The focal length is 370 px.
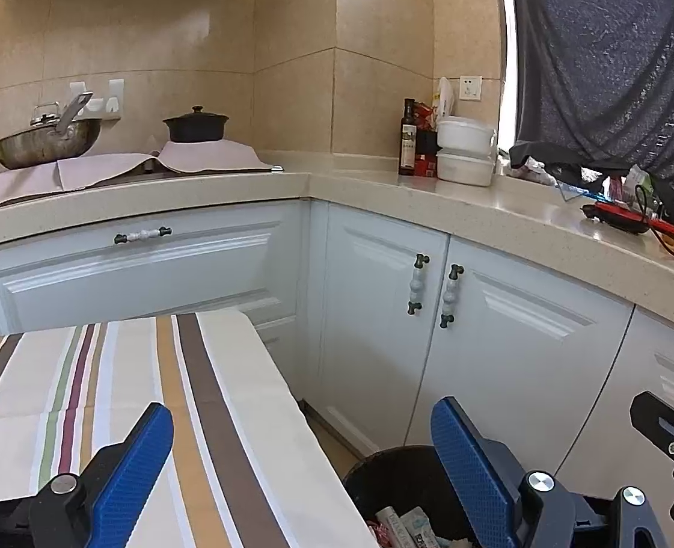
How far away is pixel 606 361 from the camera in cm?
42.6

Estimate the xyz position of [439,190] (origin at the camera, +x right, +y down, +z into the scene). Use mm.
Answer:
(197, -159, 673)

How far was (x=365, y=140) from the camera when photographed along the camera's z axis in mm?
1043

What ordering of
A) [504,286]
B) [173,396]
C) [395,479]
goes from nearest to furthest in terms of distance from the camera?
[173,396] < [395,479] < [504,286]

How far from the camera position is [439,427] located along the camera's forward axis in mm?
106

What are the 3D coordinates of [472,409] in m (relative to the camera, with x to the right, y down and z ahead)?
(0.262, 0.249, 0.631)

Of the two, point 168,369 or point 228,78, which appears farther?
point 228,78

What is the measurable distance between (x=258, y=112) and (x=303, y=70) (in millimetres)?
300

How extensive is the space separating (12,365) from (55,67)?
101.7 centimetres

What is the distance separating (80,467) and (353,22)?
1.147 meters

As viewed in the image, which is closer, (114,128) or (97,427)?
(97,427)

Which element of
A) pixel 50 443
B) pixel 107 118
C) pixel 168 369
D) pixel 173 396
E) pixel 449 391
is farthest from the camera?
pixel 107 118

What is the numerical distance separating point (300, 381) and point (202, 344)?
68.8 cm

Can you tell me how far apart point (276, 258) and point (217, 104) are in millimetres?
707

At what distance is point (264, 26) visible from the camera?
1108 millimetres

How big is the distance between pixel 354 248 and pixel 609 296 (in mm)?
538

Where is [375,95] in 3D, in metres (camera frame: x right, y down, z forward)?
(0.125, -0.538, 1.018)

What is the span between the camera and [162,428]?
96 mm

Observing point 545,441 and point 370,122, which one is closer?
point 545,441

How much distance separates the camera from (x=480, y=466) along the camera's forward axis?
0.260 ft

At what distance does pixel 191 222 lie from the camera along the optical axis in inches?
28.36

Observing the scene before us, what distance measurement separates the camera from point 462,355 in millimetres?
639

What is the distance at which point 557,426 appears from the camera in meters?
0.493
